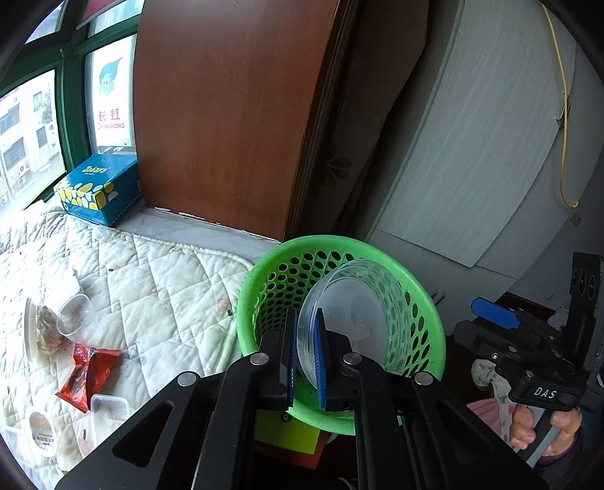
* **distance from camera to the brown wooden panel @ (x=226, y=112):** 10.0 in
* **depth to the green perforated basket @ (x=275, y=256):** 11.7 in
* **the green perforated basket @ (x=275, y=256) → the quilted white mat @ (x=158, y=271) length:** 7.2 in
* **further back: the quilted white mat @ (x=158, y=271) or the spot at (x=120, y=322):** the quilted white mat @ (x=158, y=271)
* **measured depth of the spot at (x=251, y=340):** 8.4 in
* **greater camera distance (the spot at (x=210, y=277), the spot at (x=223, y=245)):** the spot at (x=223, y=245)
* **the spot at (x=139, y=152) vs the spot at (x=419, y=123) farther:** the spot at (x=419, y=123)
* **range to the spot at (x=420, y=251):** 24.8 in
